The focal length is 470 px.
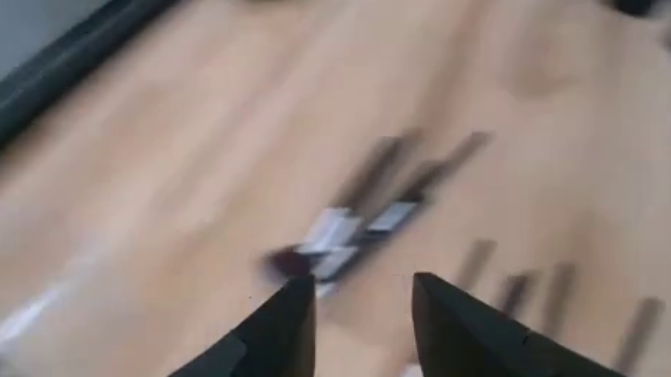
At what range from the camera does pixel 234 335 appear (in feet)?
0.24

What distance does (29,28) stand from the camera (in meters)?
0.40

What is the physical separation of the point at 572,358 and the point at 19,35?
0.47 m

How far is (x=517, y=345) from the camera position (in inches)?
2.69

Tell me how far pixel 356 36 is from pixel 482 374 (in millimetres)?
410

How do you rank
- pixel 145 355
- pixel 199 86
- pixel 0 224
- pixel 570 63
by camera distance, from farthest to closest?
pixel 570 63
pixel 199 86
pixel 0 224
pixel 145 355

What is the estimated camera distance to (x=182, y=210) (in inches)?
12.30

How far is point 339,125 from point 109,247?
0.617 ft

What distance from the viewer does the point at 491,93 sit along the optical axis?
416 millimetres

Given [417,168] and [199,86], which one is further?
[199,86]

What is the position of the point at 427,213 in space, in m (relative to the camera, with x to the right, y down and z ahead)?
(0.065, 0.018, 0.333)

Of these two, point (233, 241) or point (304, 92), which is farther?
point (304, 92)

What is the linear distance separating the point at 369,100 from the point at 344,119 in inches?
1.24

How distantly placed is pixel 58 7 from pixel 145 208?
0.24 metres

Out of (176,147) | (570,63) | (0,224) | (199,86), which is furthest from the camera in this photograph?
(570,63)

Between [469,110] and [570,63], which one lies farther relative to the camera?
[570,63]

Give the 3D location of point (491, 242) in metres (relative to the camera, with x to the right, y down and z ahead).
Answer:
(0.107, 0.038, 0.325)

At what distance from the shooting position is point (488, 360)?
0.07 m

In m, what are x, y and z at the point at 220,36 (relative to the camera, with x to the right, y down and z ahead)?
(-0.103, -0.134, 0.422)

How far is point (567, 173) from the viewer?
37.1 centimetres

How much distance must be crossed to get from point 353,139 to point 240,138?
0.09 m

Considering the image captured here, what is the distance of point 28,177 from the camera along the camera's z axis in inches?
12.36

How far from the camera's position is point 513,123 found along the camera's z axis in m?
0.40
